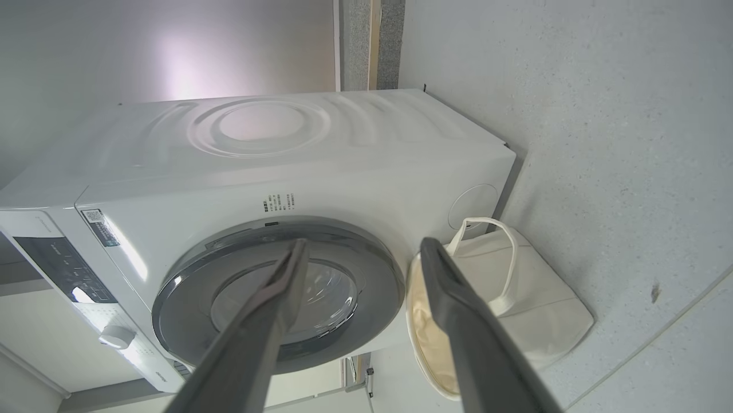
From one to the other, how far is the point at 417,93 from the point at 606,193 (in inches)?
21.48

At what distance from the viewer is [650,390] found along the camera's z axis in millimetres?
360

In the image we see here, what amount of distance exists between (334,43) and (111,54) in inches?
32.62

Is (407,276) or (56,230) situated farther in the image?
(407,276)

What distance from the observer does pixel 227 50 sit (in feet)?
3.569

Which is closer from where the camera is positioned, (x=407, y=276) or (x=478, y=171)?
(x=478, y=171)

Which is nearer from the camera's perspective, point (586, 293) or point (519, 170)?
point (586, 293)

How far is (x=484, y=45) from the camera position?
0.590 metres

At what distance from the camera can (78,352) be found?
4.679ft

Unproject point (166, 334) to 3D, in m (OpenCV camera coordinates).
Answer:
(-0.357, 0.233, 0.497)

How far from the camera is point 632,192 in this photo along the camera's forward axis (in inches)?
14.14

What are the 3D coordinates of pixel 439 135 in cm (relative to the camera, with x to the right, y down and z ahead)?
(14.9, -13.8, 56.4)

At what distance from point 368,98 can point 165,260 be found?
574 mm

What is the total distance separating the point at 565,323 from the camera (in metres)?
0.418

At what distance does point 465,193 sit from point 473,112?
23.2 centimetres

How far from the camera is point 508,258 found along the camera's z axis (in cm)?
48.6

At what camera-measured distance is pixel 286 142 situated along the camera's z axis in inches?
20.30
